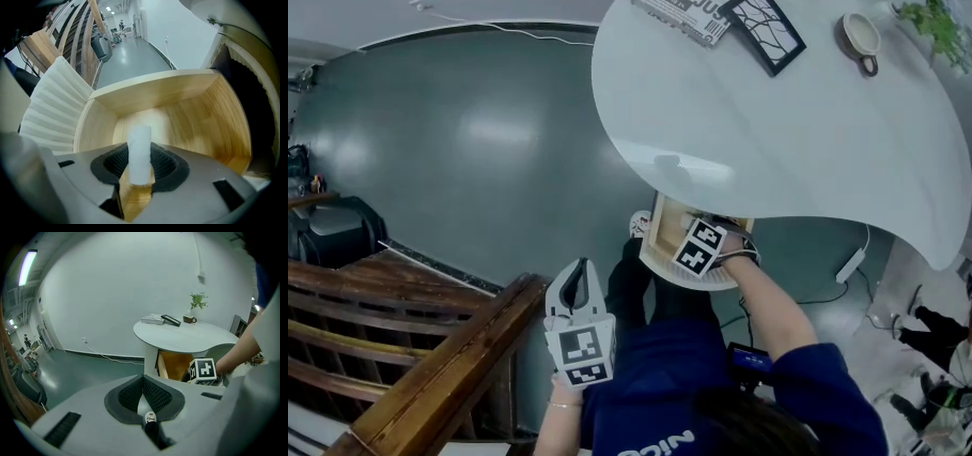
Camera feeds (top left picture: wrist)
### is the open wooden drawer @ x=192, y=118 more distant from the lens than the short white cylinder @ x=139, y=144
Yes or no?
Yes.

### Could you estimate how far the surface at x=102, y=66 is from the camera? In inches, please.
That's 49.2 in.

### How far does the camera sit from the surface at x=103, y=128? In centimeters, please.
That's 12.7 cm.

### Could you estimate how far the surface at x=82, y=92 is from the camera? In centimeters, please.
Depth: 7.9 cm.

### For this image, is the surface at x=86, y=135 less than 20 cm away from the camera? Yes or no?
Yes.

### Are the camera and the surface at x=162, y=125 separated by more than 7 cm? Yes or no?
Yes.

